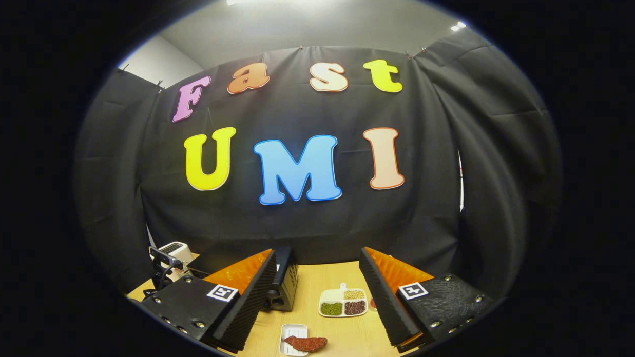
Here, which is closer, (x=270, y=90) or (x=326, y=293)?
(x=326, y=293)

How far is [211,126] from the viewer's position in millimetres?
633

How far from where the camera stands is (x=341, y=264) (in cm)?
63.6

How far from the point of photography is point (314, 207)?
2.143 feet

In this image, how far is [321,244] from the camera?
2.145 feet

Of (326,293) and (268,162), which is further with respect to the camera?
(268,162)

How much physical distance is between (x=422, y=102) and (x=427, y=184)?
1.585ft

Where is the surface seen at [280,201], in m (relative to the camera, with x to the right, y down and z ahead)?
(-0.152, 0.105, 0.648)

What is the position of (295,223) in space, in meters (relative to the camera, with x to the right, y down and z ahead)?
(-0.091, 0.213, 0.652)

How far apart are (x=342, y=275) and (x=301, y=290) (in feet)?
0.577

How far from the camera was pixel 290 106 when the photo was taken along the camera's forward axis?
64.9 cm

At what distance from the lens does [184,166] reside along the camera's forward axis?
0.613 metres

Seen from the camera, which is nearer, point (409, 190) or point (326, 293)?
point (326, 293)

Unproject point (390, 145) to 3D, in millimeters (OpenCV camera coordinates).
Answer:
(318, -163, 657)

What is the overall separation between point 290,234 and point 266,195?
0.694 ft

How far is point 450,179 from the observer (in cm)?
61.9

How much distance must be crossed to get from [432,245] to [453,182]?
0.373 meters

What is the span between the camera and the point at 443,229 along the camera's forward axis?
61.2 centimetres

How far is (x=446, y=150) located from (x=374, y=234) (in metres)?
0.587

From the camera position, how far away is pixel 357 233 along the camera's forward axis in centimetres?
65.4

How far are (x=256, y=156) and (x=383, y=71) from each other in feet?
2.751
